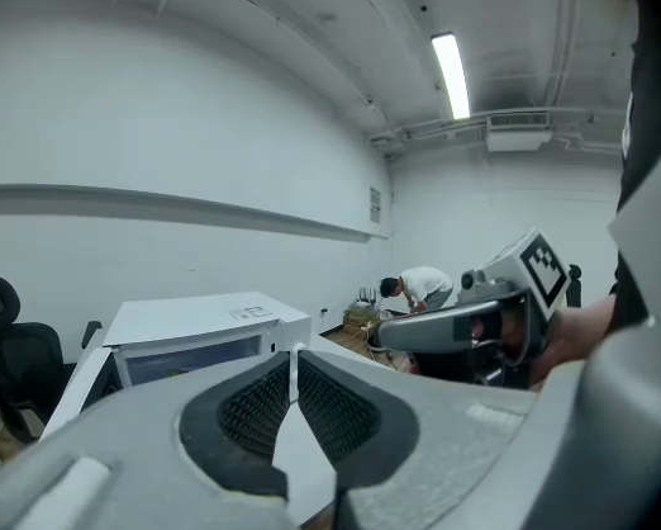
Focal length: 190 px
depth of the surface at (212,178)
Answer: About 108.5 cm.
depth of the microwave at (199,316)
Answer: About 36.5 cm.
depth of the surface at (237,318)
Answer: About 38.9 cm.
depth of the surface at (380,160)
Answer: About 326.9 cm.
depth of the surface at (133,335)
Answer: About 22.0 cm.
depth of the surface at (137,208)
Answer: About 80.7 cm.
